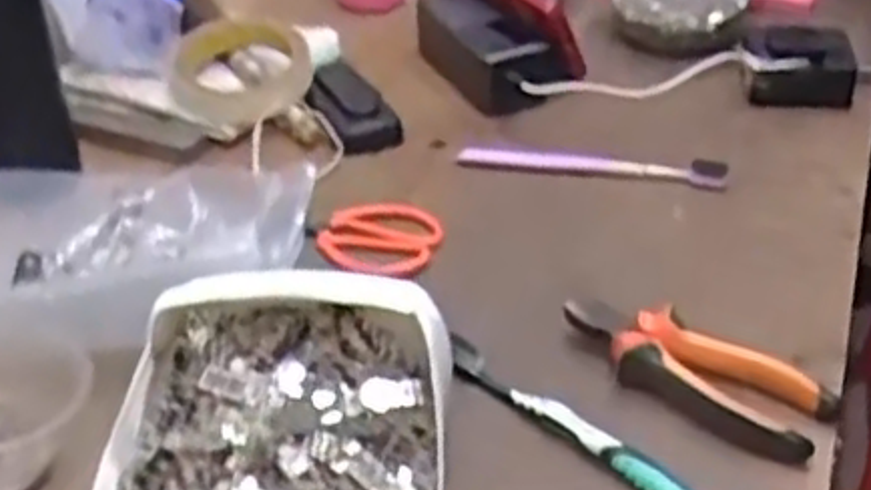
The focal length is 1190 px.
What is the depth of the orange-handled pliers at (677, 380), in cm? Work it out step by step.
Edges: (567, 318), (813, 443)
True size parallel to the image plane ≈ 14.6 cm
Size in pixels = sqrt((813 - 567)^2 + (443 - 318)^2) = 276 px
Distance from the camera = focal length * true size / size in pixels = 1190 * 14.6 / 276 = 62.9 cm
